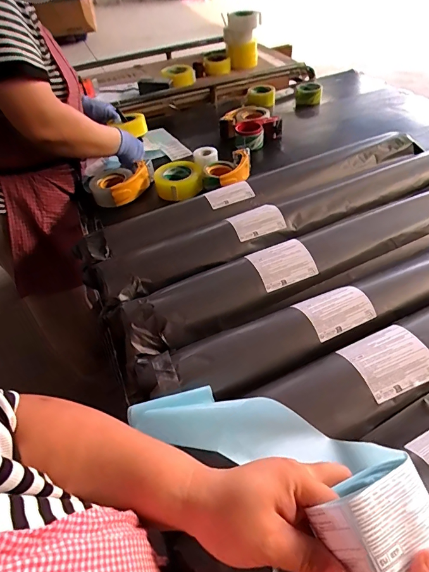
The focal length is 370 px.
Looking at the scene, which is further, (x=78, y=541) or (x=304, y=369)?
(x=304, y=369)

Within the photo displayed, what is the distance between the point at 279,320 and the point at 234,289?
9.4 centimetres

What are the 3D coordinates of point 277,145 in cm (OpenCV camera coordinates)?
(19.6, -43.8, 116.3)

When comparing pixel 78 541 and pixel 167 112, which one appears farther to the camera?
pixel 167 112

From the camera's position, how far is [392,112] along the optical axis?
123.9 centimetres

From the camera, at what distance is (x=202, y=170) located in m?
0.97

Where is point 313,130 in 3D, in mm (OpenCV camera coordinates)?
(346, -542, 1306)

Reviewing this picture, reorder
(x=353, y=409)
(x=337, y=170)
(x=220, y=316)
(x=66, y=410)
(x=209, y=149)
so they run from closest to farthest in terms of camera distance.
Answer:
(x=66, y=410) → (x=353, y=409) → (x=220, y=316) → (x=337, y=170) → (x=209, y=149)

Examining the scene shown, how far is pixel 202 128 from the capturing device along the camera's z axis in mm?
1442

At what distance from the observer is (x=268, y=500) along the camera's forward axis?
0.26m

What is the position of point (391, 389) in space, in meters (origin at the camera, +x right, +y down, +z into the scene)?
(0.220, 0.128, 0.464)

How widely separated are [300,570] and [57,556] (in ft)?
0.50

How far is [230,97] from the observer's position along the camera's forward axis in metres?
1.44

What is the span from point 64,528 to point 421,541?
22.2cm

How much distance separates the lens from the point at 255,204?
78.8cm

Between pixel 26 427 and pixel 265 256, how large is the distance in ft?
1.46

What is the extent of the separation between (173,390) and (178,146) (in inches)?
36.59

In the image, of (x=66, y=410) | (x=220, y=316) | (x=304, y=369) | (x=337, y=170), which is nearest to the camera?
(x=66, y=410)

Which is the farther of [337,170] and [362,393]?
[337,170]

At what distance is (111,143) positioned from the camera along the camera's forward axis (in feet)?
3.32

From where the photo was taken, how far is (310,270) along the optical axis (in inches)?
24.88

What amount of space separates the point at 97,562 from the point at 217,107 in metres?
1.49

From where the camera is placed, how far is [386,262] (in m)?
0.66
